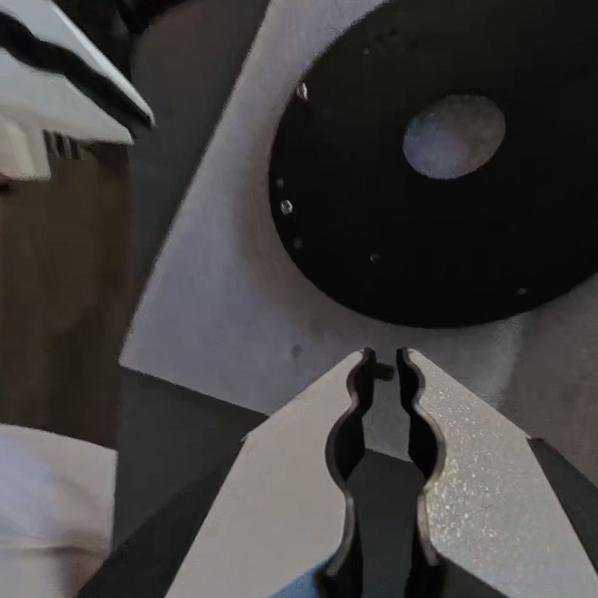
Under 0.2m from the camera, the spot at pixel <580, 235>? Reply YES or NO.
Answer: YES
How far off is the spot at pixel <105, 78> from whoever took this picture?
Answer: 0.239m
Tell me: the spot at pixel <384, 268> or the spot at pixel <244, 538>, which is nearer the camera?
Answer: the spot at pixel <244, 538>
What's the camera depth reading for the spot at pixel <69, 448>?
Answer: 0.288m
